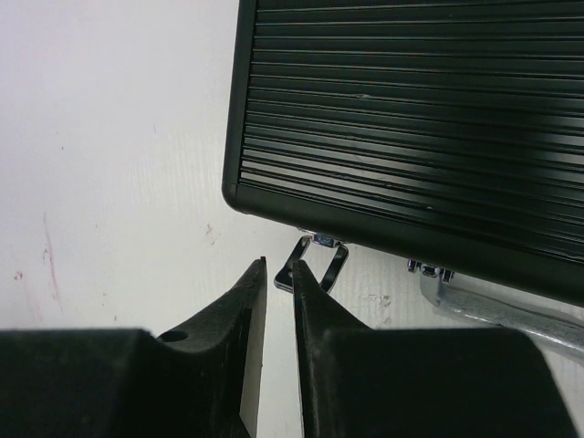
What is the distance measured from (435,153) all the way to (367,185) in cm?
2.6

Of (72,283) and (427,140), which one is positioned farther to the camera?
(72,283)

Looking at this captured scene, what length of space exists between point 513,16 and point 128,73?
10.67 inches

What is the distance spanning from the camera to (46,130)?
35.4 cm

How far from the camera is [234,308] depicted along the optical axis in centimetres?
9.4

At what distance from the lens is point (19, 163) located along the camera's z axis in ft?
1.28

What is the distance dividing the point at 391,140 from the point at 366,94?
0.02 m

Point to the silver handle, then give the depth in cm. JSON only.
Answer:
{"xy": [493, 306], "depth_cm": 17.0}

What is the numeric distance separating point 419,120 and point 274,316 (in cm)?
16.6

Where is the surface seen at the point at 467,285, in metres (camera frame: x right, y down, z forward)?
(0.087, 0.032, 0.178)

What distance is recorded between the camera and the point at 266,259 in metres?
0.24

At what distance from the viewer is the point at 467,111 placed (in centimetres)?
11.3

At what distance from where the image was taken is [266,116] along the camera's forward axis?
0.15 meters

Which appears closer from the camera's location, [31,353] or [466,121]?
[31,353]

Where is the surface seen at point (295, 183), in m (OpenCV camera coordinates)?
(0.000, -0.015, 0.147)

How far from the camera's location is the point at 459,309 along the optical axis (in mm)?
175

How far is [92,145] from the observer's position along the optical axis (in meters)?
0.32

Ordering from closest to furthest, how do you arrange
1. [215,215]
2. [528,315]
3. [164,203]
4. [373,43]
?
1. [373,43]
2. [528,315]
3. [215,215]
4. [164,203]
